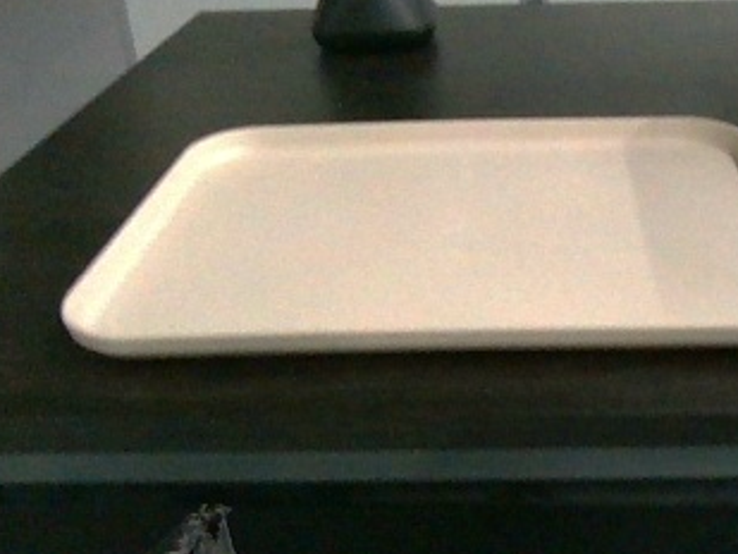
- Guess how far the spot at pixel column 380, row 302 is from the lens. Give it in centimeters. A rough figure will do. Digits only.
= 40
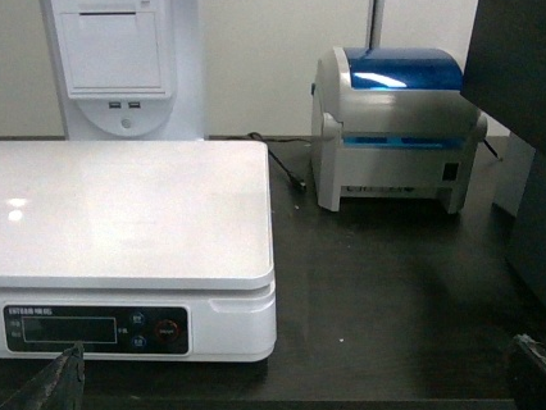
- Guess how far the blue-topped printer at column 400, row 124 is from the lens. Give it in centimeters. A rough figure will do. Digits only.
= 59
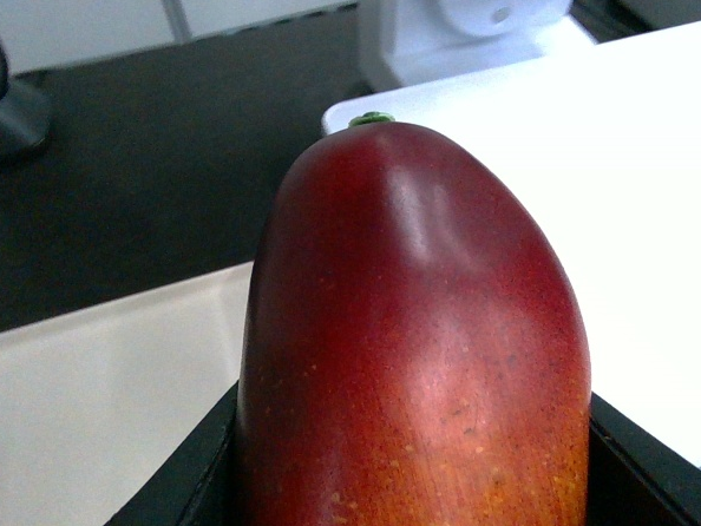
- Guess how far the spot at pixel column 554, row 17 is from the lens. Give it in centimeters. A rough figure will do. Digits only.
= 43
